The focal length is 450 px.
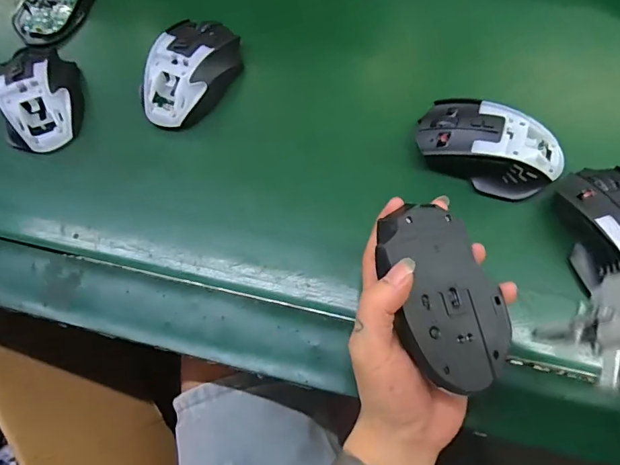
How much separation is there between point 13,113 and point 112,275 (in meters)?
0.178

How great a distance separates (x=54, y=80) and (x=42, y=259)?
0.552ft

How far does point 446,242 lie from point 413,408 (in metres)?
0.103

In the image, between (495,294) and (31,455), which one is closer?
(495,294)

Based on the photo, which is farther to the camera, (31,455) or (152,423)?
(152,423)

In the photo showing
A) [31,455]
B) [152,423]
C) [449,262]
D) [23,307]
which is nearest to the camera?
[449,262]

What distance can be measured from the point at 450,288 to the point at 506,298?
0.138 ft

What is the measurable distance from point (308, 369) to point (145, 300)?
13.7cm

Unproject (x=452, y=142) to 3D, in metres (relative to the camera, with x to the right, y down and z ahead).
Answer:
(0.115, -0.072, 0.359)

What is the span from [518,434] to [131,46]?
0.497 m

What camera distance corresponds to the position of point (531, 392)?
0.976ft

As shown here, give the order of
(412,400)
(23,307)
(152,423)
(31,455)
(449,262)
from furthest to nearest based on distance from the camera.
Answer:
(152,423) → (31,455) → (23,307) → (449,262) → (412,400)

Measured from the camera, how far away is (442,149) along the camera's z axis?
0.363m

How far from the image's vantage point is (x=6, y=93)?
1.307 ft

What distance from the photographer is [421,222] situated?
0.928 feet

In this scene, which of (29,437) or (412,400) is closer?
(412,400)

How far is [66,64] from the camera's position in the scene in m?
0.434

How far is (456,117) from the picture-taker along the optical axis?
0.363 metres

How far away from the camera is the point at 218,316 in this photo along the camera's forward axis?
1.112 ft

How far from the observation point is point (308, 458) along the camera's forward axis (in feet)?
1.247

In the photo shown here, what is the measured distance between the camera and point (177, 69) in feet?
1.303

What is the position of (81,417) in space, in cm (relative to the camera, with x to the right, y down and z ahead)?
(-24.6, 19.9, 48.0)

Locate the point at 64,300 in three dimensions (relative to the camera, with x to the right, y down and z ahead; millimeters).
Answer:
(-190, 53, 346)
